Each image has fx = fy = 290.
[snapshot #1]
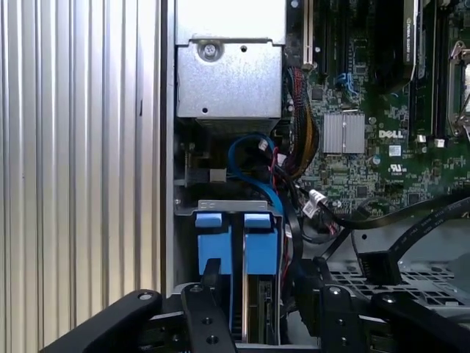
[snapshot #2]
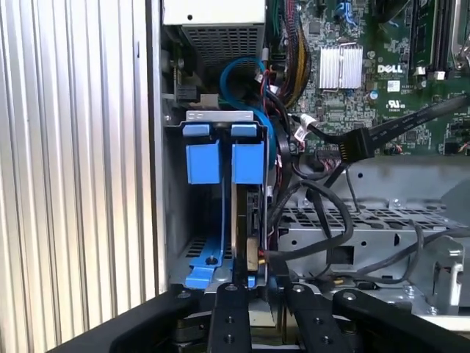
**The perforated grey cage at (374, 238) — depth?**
9.9 in

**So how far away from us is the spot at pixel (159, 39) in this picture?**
6.8 in

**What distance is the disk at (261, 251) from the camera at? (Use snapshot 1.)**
7.3 in

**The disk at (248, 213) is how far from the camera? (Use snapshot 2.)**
7.9 in

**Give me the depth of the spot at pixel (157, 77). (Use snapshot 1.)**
13.4 in

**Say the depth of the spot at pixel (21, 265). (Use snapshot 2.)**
14.9 in

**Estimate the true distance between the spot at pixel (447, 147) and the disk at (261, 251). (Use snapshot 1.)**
10.4 in

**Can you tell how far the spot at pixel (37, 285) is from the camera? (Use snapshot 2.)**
14.9 in

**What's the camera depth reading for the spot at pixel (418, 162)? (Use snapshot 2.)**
13.0 in

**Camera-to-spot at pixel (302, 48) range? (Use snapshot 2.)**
9.3 in

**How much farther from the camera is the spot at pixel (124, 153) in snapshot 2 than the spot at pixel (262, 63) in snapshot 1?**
7.2 in

